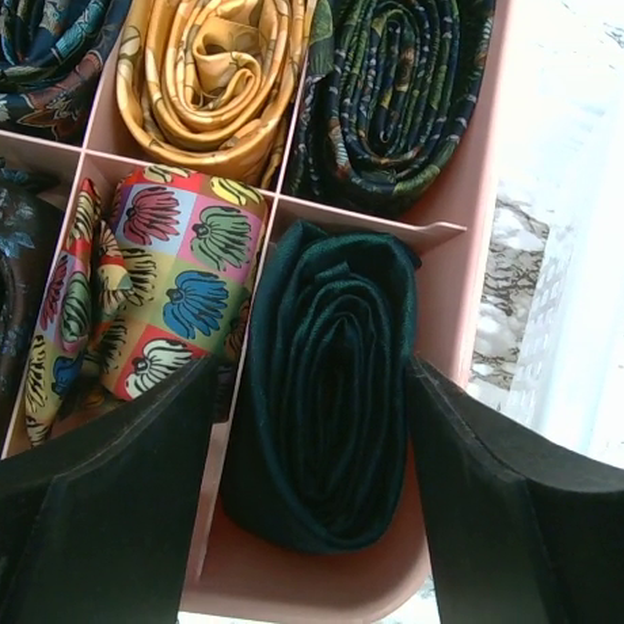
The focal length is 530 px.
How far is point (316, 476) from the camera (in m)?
0.155
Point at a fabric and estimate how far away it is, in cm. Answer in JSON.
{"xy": [314, 475], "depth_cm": 15.5}
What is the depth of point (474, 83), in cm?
16.9
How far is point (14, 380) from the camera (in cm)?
14.3
